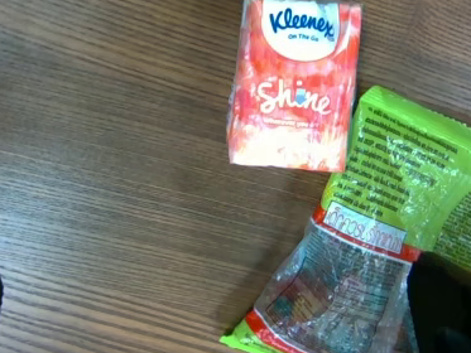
### I'd like the distance from the camera to the packet located at 299,37. Give it in centimeters. No need to be exact.
About 17 cm.

### does the gripper's pointing line pass within 2.2 cm of the packet located at 299,37
Nope.

